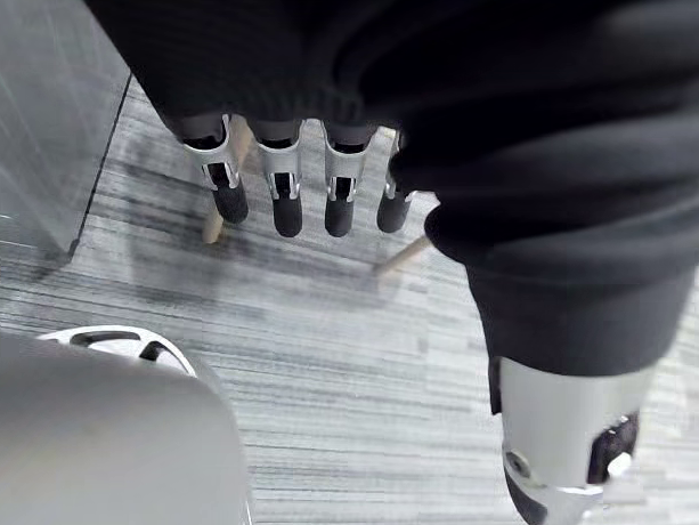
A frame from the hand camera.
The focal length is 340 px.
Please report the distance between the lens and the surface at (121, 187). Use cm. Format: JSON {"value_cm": 60.4}
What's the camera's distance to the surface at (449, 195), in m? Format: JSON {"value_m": 0.073}
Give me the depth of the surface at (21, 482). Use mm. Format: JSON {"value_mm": 100}
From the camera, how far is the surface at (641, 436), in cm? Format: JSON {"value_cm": 90.7}
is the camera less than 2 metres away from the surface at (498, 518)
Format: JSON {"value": true}
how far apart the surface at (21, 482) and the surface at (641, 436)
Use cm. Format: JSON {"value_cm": 128.0}
